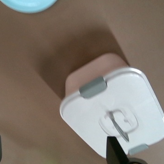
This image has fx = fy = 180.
Please say distance from gripper finger tip until the box at (146,99). (Unit: centimeters) Roughly is fine. Leave out the unit. 37
